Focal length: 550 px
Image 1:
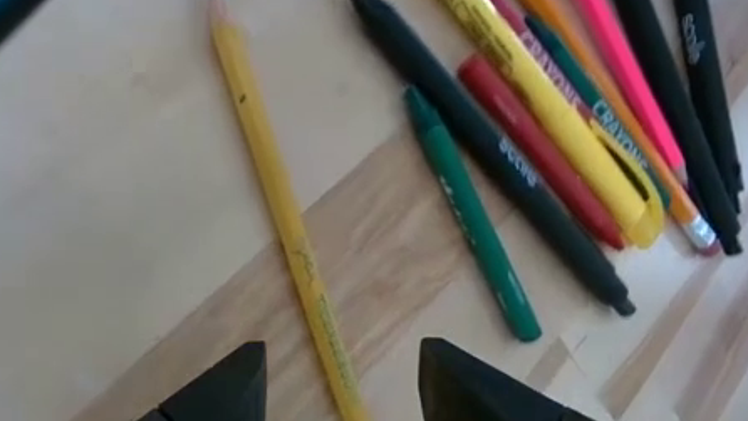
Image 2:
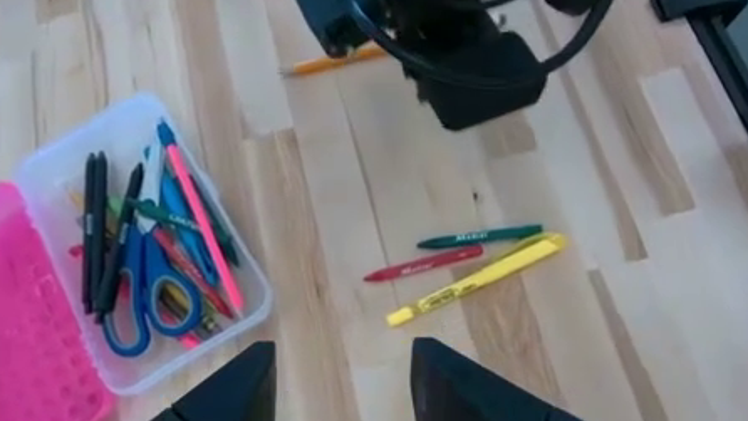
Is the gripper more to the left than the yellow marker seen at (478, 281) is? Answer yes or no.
Yes.
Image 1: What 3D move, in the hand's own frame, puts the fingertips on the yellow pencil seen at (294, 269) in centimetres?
1.1 centimetres left, 0.7 centimetres up, 3.8 centimetres forward.
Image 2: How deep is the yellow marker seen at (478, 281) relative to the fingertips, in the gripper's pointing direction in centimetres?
26.3 centimetres.
